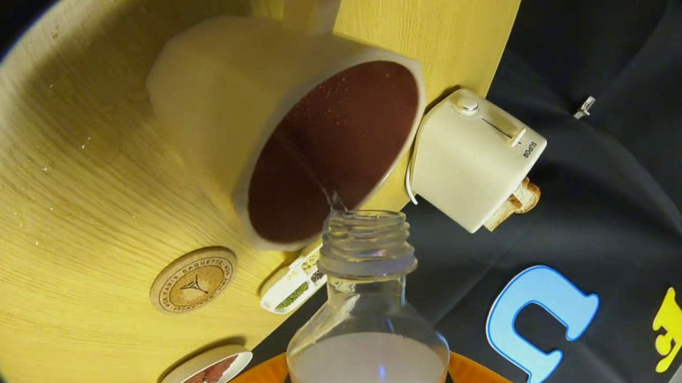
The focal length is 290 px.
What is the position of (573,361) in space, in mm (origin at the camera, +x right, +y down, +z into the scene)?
(600, 488, 436)

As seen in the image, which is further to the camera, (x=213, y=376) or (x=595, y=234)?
(x=595, y=234)

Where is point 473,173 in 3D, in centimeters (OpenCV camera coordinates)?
(17.1, -3.1, 35.2)

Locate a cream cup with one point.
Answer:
(244, 103)

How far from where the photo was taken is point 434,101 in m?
0.39

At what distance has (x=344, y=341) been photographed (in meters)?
0.09

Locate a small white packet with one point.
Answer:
(294, 286)

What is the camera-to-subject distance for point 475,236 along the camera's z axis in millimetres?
659

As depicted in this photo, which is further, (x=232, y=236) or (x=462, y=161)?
(x=462, y=161)

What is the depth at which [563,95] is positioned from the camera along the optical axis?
761 mm

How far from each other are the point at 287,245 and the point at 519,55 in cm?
111.6

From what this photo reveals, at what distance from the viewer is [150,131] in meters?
0.14

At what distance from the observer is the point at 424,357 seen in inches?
3.19

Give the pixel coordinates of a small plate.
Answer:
(210,372)

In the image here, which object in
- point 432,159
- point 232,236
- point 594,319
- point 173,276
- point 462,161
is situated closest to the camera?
point 173,276

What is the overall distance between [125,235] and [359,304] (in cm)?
17.6

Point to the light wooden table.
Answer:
(67, 191)

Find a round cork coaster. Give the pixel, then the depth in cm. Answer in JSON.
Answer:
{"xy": [193, 280], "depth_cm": 23.3}

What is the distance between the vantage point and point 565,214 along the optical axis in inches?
25.45

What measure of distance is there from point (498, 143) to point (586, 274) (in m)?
0.61

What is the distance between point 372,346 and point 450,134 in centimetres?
33.5

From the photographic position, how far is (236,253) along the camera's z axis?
28.0 cm

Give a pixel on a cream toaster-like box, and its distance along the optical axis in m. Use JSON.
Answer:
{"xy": [478, 158], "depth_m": 0.335}
